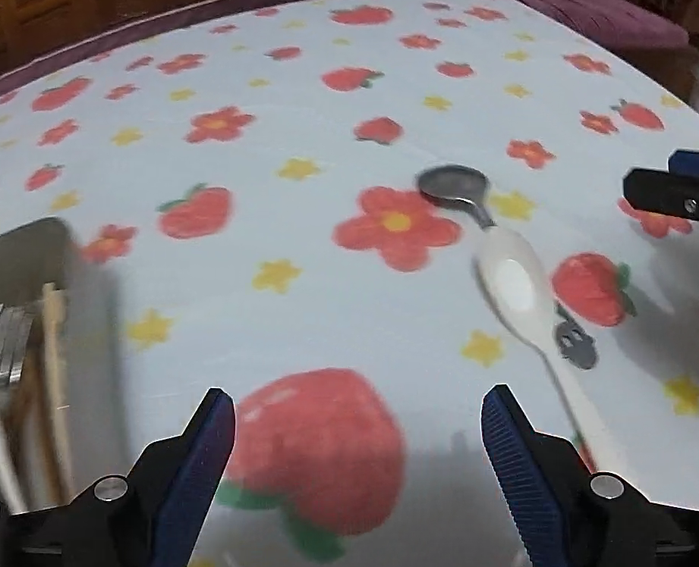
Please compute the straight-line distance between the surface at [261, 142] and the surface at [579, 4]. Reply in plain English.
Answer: Roughly 37.0 inches in a straight line.
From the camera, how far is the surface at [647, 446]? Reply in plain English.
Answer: About 6.7 inches.
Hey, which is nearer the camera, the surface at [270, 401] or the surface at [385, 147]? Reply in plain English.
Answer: The surface at [270, 401] is closer to the camera.
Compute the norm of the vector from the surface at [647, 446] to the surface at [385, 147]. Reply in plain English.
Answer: Approximately 9.8 inches.
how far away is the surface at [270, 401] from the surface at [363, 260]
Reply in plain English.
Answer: Approximately 3.6 inches.
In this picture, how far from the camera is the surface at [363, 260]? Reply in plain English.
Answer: I'd estimate 9.8 inches.
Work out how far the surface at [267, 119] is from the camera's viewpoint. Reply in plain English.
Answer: I'd estimate 13.8 inches.
